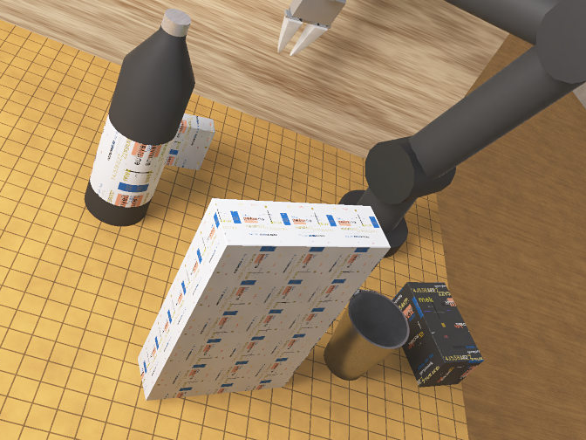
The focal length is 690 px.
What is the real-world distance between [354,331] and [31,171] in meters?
0.491

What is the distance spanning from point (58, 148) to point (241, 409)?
462mm

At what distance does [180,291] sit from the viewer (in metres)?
0.701

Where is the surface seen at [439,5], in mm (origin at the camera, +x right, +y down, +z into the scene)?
(263, -383, 1239)

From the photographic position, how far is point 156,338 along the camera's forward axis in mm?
764

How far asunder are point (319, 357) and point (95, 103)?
0.535 metres

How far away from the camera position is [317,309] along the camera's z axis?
0.747m

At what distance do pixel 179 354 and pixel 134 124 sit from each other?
28.1 cm

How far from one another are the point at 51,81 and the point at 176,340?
1.887 feet

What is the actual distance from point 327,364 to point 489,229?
1836 mm

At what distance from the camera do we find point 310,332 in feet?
2.568

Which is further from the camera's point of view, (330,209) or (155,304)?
(155,304)

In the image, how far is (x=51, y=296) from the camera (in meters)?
0.832

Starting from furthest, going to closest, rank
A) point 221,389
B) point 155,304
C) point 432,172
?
point 432,172 > point 155,304 > point 221,389

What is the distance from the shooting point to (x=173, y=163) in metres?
1.066

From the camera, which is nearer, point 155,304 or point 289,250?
point 289,250

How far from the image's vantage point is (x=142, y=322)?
33.82 inches

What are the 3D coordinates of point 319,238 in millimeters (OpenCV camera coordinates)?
(25, 18, 658)

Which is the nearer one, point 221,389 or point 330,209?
point 330,209

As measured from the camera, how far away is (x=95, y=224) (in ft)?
3.059

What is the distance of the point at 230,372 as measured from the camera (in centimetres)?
80.0

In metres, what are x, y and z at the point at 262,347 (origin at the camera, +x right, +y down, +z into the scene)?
(-0.034, 0.144, 0.777)

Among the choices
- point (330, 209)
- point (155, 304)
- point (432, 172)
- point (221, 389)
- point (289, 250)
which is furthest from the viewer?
point (432, 172)
